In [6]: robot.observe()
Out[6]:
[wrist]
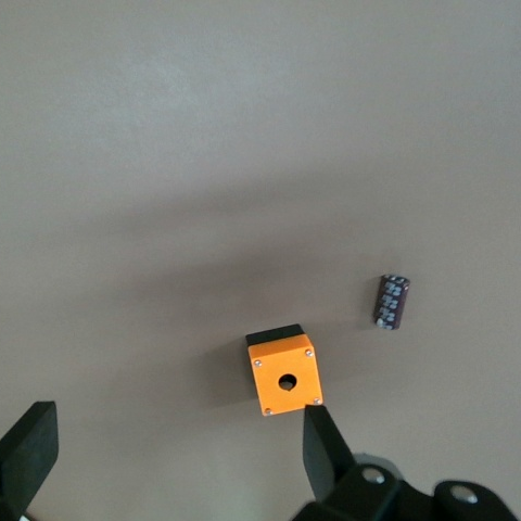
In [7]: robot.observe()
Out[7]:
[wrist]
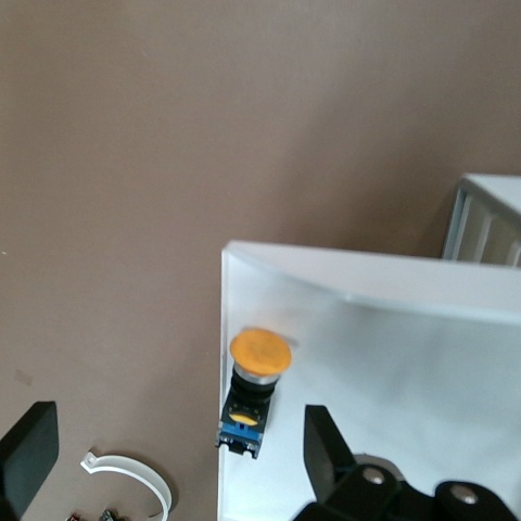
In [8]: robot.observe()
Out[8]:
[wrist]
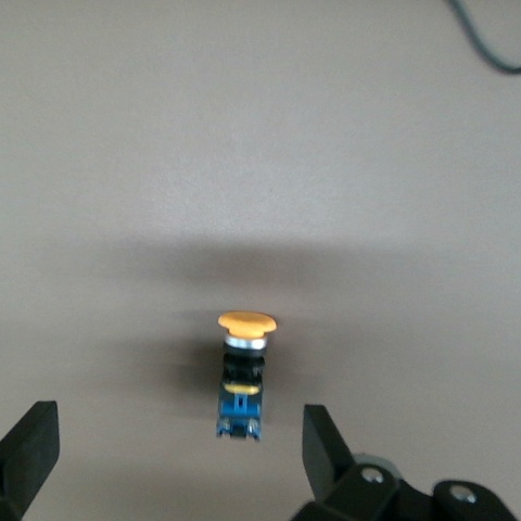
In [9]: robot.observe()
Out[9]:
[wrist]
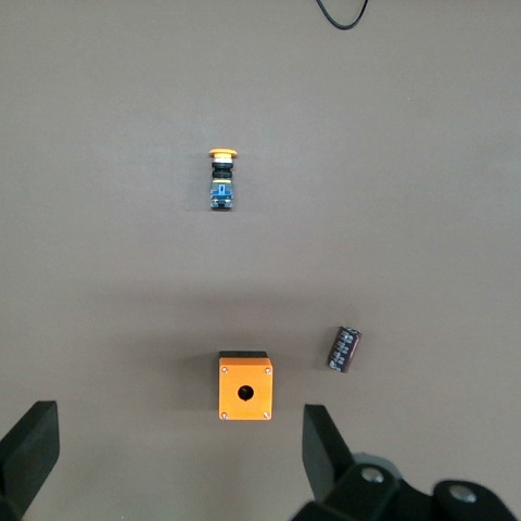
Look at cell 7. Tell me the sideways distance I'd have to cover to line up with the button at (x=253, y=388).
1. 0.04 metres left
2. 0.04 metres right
2.
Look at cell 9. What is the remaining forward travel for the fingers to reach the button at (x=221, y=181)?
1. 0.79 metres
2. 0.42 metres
2.
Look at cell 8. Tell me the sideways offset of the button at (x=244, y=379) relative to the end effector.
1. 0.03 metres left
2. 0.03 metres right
2.
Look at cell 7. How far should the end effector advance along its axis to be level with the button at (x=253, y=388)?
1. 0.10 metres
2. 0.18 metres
1.
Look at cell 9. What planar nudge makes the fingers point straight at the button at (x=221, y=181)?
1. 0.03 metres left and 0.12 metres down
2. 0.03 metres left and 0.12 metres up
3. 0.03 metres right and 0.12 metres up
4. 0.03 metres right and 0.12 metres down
3.
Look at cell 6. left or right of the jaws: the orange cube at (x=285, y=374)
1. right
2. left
1.
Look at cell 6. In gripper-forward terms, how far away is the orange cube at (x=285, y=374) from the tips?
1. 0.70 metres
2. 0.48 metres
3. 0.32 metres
3.
